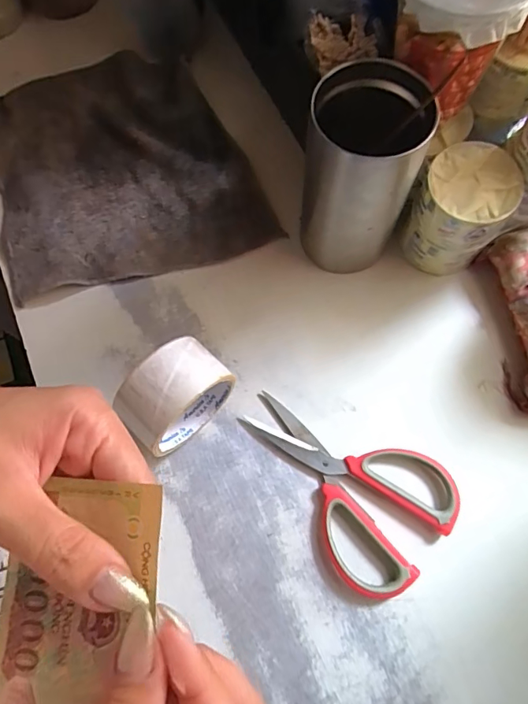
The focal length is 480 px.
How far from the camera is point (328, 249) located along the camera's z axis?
431mm

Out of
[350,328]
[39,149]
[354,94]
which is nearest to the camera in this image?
[354,94]

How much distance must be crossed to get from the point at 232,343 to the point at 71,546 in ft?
0.97

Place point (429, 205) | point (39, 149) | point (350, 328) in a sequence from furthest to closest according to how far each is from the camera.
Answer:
1. point (39, 149)
2. point (350, 328)
3. point (429, 205)

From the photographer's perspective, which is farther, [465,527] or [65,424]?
[465,527]

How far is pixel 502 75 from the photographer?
36.4 centimetres

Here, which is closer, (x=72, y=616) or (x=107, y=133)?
(x=72, y=616)

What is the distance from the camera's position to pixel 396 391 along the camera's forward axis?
42.5 cm

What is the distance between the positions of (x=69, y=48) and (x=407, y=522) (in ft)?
2.00

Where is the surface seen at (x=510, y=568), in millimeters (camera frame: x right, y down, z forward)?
(196, 173, 381)

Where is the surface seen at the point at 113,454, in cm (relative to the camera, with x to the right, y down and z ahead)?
(-5.6, 3.8, 17.6)

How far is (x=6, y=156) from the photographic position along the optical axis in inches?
19.57

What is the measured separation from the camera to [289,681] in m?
0.35

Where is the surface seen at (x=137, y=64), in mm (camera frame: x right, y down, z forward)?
(-139, -317, 527)

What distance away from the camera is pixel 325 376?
1.421ft

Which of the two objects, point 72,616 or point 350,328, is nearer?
point 72,616

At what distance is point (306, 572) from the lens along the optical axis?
38.1cm

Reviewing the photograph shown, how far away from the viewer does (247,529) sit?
391mm

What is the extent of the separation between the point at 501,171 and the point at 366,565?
0.33 m

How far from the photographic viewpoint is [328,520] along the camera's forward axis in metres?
0.38

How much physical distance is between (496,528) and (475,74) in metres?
0.34

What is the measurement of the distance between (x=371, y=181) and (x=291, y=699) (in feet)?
1.25

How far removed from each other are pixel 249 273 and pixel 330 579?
278 mm
